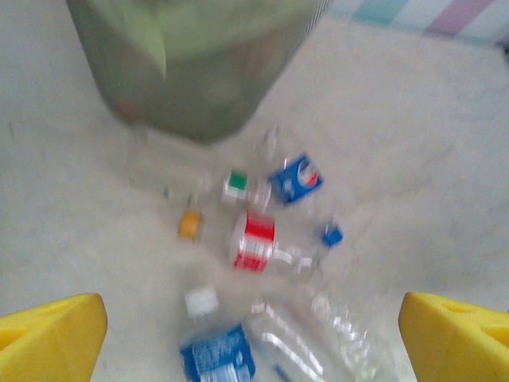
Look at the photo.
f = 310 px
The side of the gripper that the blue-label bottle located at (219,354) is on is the left.
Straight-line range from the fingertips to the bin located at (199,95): 21 centimetres.
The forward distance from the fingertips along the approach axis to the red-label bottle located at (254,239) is 19 centimetres.
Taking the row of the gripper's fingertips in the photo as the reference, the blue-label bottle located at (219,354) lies below it.
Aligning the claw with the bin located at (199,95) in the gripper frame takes 4 centimetres left and 3 centimetres up.
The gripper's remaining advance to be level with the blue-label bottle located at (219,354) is 11 centimetres.
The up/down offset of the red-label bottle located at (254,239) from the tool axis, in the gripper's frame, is 11 centimetres down.
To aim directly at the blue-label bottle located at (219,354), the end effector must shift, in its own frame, down.
